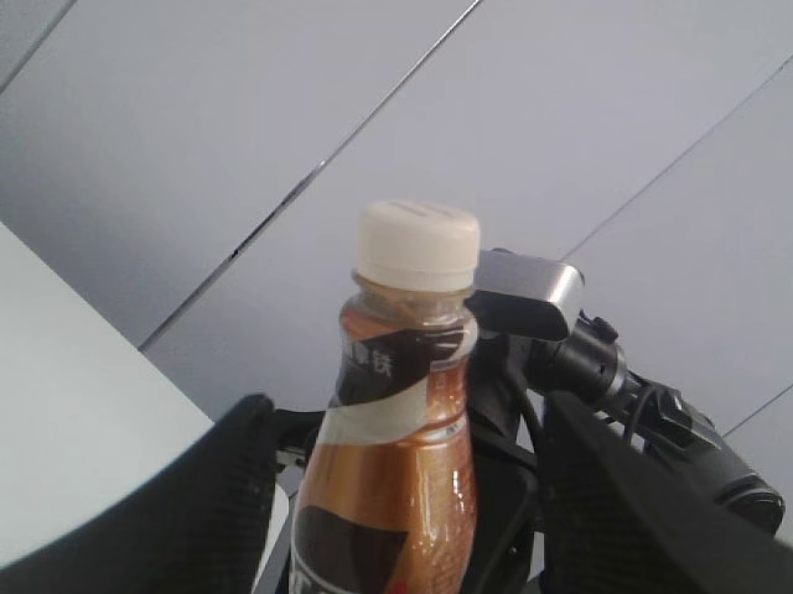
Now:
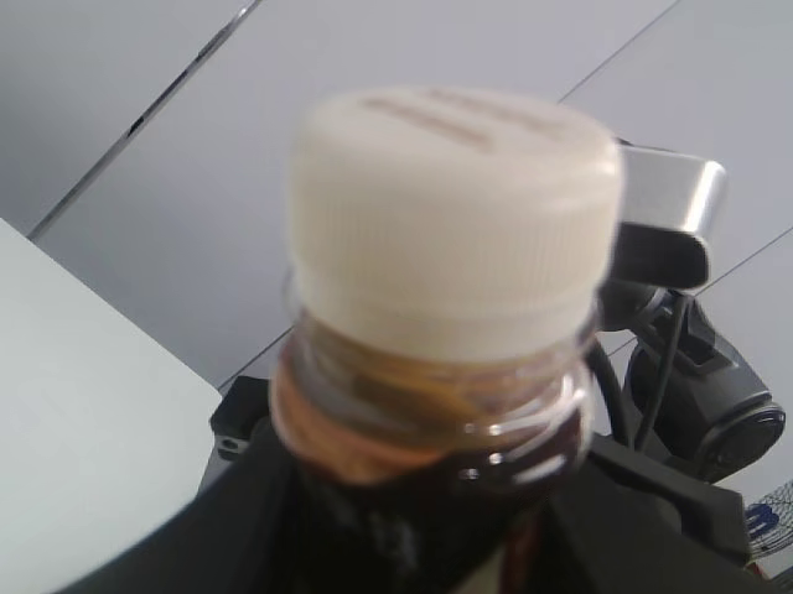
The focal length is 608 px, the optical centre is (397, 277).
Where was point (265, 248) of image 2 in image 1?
[333, 360]
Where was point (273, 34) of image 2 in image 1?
[344, 181]
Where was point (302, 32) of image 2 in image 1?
[368, 179]
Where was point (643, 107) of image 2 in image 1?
[676, 231]
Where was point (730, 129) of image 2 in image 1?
[766, 249]
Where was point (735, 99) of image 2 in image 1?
[767, 222]
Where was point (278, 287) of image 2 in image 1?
hidden
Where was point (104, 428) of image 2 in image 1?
hidden
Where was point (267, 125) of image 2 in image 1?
[337, 254]
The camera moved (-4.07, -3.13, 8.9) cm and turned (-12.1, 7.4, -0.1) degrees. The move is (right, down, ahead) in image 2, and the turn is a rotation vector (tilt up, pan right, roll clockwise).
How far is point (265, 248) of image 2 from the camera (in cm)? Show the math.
In image 1: (333, 360)
Lens distortion: small
Without the rotation = (333, 360) rotated by (12.1, -7.4, 0.1) degrees = (252, 231)
Disparity in y = 231 − 248 = -17 px
Pixels from centre = 231 − 277 = -46 px
Depth = (focal length × move down − pixels from centre × move ahead) ÷ disparity = (608 × (-3.13) − (-46) × 8.9) ÷ (-17) = (-1903.04 − (-409.4)) ÷ (-17) = -1493.64 ÷ (-17) = 87.9 cm
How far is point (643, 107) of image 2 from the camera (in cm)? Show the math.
In image 1: (676, 231)
Lens distortion: small
Without the rotation = (676, 231) rotated by (12.1, -7.4, 0.1) degrees = (594, 104)
Disparity in x = 594 − 643 = -49 px
Pixels from centre = 594 − 397 = 197 px
Depth = (focal length × move right − pixels from centre × move ahead) ÷ disparity = (608 × (-4.07) − 197 × 8.9) ÷ (-49) = (-2474.56 − 1753.3) ÷ (-49) = -4227.86 ÷ (-49) = 86.3 cm
